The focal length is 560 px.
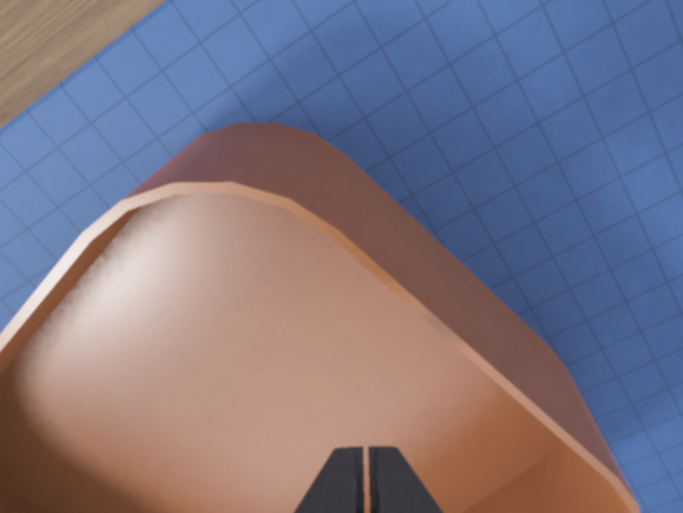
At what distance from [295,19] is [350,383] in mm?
136

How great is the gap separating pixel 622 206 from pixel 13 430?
261mm

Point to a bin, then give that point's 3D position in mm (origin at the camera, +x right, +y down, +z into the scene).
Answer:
(274, 367), at (-27, 44, 223)

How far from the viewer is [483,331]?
0.161m

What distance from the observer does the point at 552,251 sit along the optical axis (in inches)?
7.83

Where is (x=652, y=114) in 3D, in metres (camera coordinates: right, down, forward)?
(0.100, -0.046, 0.177)

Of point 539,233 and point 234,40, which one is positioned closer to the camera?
point 234,40

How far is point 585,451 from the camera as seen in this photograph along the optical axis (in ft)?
0.508

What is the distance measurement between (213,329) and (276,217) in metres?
0.054

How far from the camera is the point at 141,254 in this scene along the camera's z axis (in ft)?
0.669

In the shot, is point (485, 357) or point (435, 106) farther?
point (435, 106)

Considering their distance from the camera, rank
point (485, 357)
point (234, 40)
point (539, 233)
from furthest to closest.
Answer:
point (539, 233) → point (234, 40) → point (485, 357)

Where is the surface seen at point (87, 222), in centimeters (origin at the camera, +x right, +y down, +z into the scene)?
(-9.2, -1.2, 20.3)

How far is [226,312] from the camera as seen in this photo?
213mm

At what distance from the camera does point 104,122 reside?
0.187 metres

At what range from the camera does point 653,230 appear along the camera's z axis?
0.635ft

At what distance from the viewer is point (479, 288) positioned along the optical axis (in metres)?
0.196

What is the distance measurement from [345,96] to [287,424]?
0.137m
